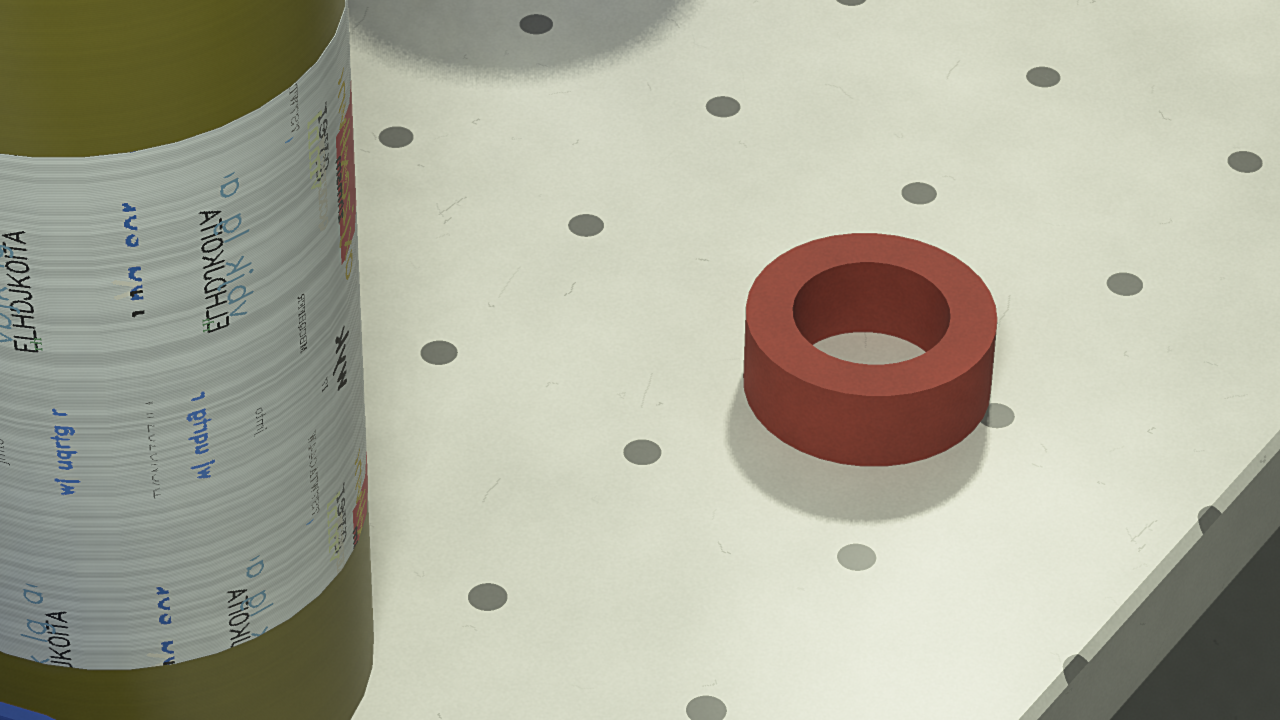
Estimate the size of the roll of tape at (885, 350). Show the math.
True size ≈ 5.0 cm
Opposite edges: (745, 339), (993, 360)
Size in the image = √((993 − 745)² + (360 − 339)²) = 249 px
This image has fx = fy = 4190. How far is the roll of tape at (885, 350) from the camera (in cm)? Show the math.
Depth = focal length × true size / size in the image = 4190 × 5.0 / 249 = 84.1 cm
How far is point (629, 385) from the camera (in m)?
0.86
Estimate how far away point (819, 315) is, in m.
0.87
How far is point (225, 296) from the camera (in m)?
0.69
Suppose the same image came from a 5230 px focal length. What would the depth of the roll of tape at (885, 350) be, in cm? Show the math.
Depth = focal length × true size / size in the image = 5230 × 5.0 / 249 = 105.0 cm
